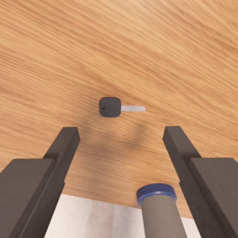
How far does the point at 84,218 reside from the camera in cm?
40.1

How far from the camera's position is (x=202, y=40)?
113 millimetres

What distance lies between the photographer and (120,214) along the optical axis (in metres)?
0.457

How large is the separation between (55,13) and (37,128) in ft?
0.464

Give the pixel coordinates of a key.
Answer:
[116, 107]

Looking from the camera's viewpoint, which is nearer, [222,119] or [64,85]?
[64,85]

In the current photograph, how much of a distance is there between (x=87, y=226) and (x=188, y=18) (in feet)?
1.792

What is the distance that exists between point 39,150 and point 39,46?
0.160 metres

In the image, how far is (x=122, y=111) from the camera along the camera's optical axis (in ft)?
0.514

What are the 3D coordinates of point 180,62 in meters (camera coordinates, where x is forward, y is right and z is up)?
(0.124, 0.063, 0.058)

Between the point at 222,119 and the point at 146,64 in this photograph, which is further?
the point at 222,119

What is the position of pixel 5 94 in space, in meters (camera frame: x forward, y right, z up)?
(0.142, -0.136, 0.029)

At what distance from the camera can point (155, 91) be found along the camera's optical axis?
142 millimetres

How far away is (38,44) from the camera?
0.114 metres

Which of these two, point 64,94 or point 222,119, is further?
point 222,119

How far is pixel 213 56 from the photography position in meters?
0.121

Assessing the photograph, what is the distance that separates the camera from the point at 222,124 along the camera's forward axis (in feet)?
0.557

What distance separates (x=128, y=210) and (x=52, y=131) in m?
0.485
